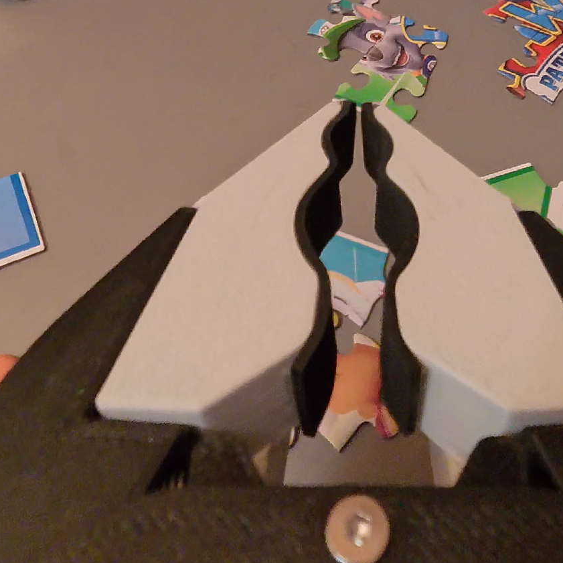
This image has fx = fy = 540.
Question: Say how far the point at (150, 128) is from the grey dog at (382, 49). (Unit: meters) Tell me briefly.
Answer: Straight line: 0.119 metres.

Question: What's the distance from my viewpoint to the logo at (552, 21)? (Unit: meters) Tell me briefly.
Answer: Maybe 0.264 metres.

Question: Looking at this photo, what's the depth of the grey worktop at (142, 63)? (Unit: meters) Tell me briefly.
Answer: About 0.246 metres from the camera.

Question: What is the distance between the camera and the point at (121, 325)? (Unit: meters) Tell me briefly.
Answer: Roughly 0.082 metres from the viewpoint.

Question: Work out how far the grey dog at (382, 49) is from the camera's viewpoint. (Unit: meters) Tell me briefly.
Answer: Roughly 0.252 metres.

